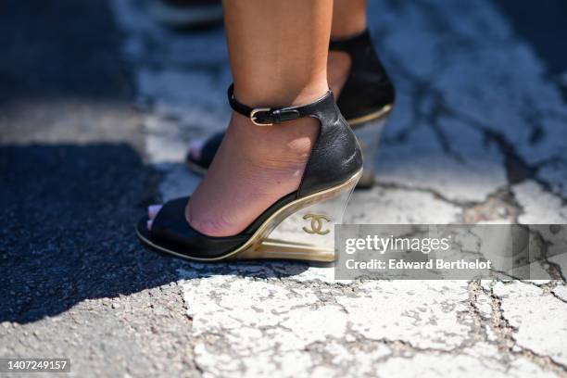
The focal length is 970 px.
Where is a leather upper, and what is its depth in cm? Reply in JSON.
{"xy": [316, 178], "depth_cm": 90.4}
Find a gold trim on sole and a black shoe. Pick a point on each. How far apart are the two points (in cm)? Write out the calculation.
Gold trim on sole: at (275, 245), depth ~ 94.5 cm
Black shoe: at (290, 210), depth ~ 92.2 cm
Offset in the image plane ~ 3.8 cm
Depth offset = 94.5 - 92.2 = 2.3 cm
Straight-line distance = sqrt(offset in the image plane**2 + depth offset**2) = sqrt(3.8**2 + 2.3**2) = 4.4 cm
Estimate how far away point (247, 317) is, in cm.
88.5
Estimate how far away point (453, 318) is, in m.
0.890
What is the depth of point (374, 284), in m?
0.934
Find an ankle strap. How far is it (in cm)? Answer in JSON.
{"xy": [273, 112], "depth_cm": 86.9}
